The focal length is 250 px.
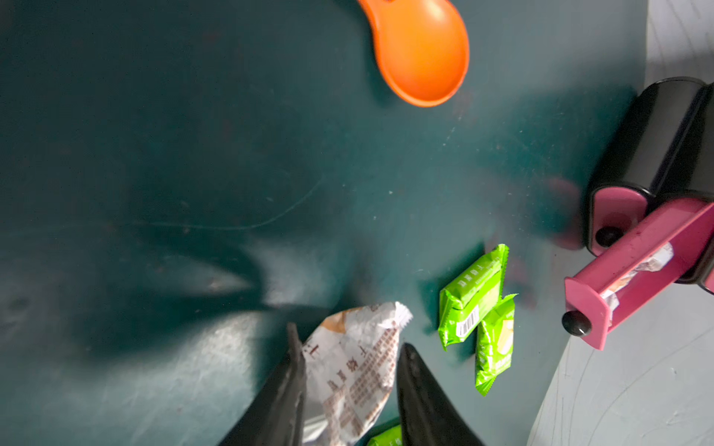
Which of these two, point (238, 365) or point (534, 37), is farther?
point (534, 37)

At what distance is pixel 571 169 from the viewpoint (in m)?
0.290

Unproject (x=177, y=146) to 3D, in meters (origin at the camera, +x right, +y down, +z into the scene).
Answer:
(-0.051, -0.019, 0.073)

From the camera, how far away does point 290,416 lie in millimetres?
67

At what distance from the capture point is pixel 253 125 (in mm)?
84

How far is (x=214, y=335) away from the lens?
0.307 ft

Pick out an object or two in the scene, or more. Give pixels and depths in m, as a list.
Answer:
- white packet [355, 371]: 0.102 m

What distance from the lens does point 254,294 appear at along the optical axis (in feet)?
0.324

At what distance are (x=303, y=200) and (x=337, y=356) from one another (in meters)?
0.064

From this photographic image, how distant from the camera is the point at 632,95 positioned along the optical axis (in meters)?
0.370

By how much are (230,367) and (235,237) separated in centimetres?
5.2

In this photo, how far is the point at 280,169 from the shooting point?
0.304 feet

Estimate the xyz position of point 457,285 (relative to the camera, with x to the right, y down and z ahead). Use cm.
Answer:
(7.5, 4.7, 18.1)

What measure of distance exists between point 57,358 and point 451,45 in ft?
0.544

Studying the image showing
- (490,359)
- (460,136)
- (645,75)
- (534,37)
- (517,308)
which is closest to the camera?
(460,136)

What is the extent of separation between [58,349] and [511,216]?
27.3 cm

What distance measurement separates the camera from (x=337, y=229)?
0.115 meters

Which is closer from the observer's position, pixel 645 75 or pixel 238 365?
pixel 238 365
